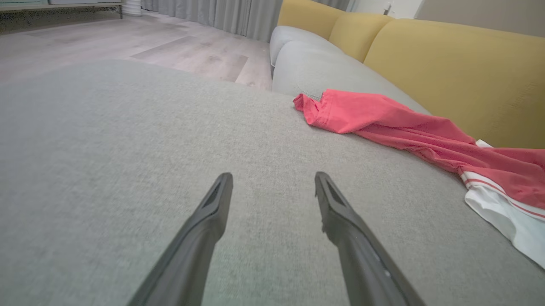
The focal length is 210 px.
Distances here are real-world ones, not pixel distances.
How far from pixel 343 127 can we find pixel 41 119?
34.9 centimetres

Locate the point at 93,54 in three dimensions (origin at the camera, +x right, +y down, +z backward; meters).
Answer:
(-1.141, -0.691, -1.277)

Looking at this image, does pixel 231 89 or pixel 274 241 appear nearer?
pixel 274 241

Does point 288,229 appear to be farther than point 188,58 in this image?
No

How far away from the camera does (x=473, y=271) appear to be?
0.176 metres

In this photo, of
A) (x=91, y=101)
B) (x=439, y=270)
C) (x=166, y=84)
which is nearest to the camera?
(x=439, y=270)

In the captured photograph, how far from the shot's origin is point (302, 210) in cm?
18.0

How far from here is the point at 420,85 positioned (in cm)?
91.6

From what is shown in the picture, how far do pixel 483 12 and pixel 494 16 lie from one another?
0.087 meters

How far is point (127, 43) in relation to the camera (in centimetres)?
160.1

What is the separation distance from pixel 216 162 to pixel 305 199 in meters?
0.090

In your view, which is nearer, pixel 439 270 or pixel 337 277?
pixel 337 277

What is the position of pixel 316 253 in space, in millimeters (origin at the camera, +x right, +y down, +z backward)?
(33, 69, -156)

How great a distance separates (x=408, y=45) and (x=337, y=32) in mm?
1384

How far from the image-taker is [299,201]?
0.187 metres

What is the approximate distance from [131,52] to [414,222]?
1.916 m

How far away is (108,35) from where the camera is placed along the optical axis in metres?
1.634

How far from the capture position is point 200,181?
0.583 ft

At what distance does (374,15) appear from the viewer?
157.7cm

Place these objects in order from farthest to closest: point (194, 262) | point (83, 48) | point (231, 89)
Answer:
1. point (83, 48)
2. point (231, 89)
3. point (194, 262)

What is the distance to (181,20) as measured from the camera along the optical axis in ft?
9.781

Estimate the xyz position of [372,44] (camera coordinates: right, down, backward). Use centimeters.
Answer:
(70.4, -83.4, -144.5)

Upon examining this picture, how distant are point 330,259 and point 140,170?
0.168m
